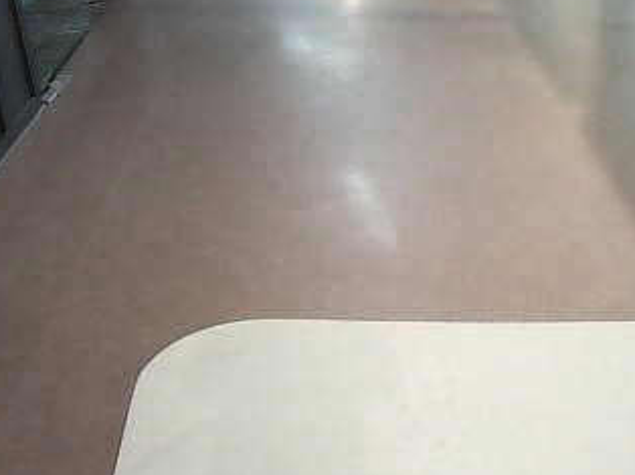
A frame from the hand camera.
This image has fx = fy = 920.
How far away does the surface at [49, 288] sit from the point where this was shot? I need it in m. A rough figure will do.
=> 1.94 m
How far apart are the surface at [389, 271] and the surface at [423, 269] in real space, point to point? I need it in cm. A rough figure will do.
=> 7 cm
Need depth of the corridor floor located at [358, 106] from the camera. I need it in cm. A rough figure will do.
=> 275 cm
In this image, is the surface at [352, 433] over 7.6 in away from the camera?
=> yes
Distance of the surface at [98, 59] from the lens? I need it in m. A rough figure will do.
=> 3.20 m
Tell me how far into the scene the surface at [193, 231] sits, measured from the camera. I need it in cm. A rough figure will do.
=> 212 cm
